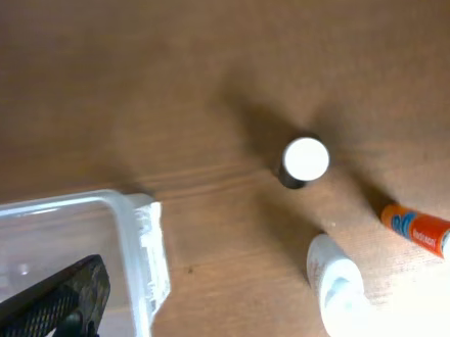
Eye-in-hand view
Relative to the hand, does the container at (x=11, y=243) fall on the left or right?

left

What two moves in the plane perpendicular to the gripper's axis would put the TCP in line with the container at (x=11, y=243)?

You'd move 26.6cm to the left and 15.7cm down.

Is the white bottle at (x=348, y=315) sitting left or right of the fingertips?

Looks like right.

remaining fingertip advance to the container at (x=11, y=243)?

Around 19.7cm to go.

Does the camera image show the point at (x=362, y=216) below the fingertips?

No.

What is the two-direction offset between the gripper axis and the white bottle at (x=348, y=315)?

It's 5.4cm to the right and 12.0cm down.

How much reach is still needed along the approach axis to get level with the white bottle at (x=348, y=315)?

Something like 8.4cm.

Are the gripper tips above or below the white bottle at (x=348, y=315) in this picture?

In the picture, the gripper tips are above the white bottle at (x=348, y=315).

